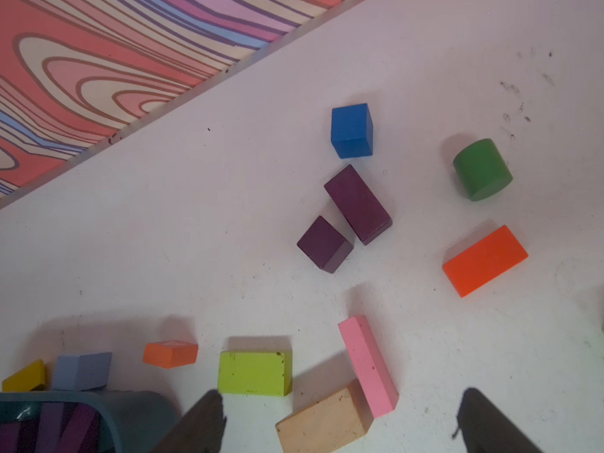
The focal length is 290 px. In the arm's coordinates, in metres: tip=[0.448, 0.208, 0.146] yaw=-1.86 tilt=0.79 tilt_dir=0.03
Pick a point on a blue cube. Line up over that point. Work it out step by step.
Blue cube: pixel (350, 129)
Where the gripper would land: (395, 362)
Error right in the picture ≈ -0.026 m
Error up in the picture ≈ 0.171 m
Picture right, in the arm's axes = (cos(yaw), sin(yaw)) = (cos(-1.86), sin(-1.86)) = (-0.285, -0.958)
Picture up, in the arm's axes = (-sin(yaw), cos(yaw)) = (0.958, -0.285)
Move = error right × picture right + error up × picture up = -0.026 × (-0.285, -0.958) + 0.171 × (0.958, -0.285) = (0.171, -0.024) m
New position = tip + move = (0.448, 0.208) + (0.171, -0.024) = (0.619, 0.184) m
Length of the move = √(0.171² + (-0.024)²) = 0.173 m
Lined up to begin with (within 0.02 m)? 0.173 ≥ 0.02, so no
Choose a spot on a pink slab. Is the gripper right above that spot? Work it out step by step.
Pink slab: pixel (368, 364)
Where the gripper would land: (395, 362)
Error right in the picture ≈ -0.015 m
Error up in the picture ≈ 0.001 m
Picture right, in the arm's axes = (cos(yaw), sin(yaw)) = (cos(-1.86), sin(-1.86)) = (-0.285, -0.958)
Picture up, in the arm's axes = (-sin(yaw), cos(yaw)) = (0.958, -0.285)
Move = error right × picture right + error up × picture up = -0.015 × (-0.285, -0.958) + 0.001 × (0.958, -0.285) = (0.005, 0.014) m
New position = tip + move = (0.448, 0.208) + (0.005, 0.014) = (0.453, 0.222) m
Length of the move = √(0.005² + 0.014²) = 0.015 m
Lined up (within 0.02 m)? 0.015 < 0.02, so yes
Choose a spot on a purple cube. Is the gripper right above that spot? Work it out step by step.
Purple cube: pixel (325, 244)
Where the gripper would land: (395, 362)
Error right in the picture ≈ -0.046 m
Error up in the picture ≈ 0.081 m
Picture right, in the arm's axes = (cos(yaw), sin(yaw)) = (cos(-1.86), sin(-1.86)) = (-0.285, -0.958)
Picture up, in the arm's axes = (-sin(yaw), cos(yaw)) = (0.958, -0.285)
Move = error right × picture right + error up × picture up = -0.046 × (-0.285, -0.958) + 0.081 × (0.958, -0.285) = (0.091, 0.021) m
New position = tip + move = (0.448, 0.208) + (0.091, 0.021) = (0.539, 0.229) m
Length of the move = √(0.091² + 0.021²) = 0.093 m
Lined up (within 0.02 m)? 0.093 ≥ 0.02, so no
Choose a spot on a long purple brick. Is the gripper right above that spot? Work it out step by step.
Long purple brick: pixel (357, 204)
Where the gripper would land: (395, 362)
Error right in the picture ≈ -0.024 m
Error up in the picture ≈ 0.115 m
Picture right, in the arm's axes = (cos(yaw), sin(yaw)) = (cos(-1.86), sin(-1.86)) = (-0.285, -0.958)
Picture up, in the arm's axes = (-sin(yaw), cos(yaw)) = (0.958, -0.285)
Move = error right × picture right + error up × picture up = -0.024 × (-0.285, -0.958) + 0.115 × (0.958, -0.285) = (0.117, -0.010) m
New position = tip + move = (0.448, 0.208) + (0.117, -0.010) = (0.565, 0.198) m
Length of the move = √(0.117² + (-0.010)²) = 0.117 m
Lined up (within 0.02 m)? 0.117 ≥ 0.02, so no
